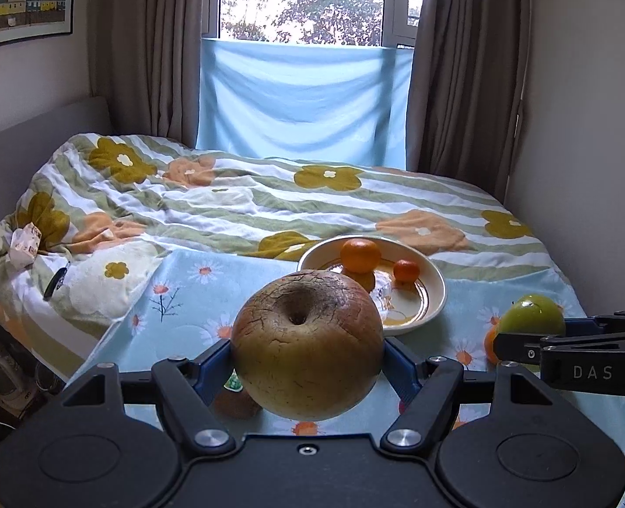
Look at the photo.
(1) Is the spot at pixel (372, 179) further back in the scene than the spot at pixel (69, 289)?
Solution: yes
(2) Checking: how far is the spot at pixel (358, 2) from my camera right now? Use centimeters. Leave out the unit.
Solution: 129
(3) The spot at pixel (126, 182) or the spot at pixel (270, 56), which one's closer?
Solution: spot at pixel (126, 182)
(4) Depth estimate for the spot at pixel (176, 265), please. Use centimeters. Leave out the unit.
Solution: 47
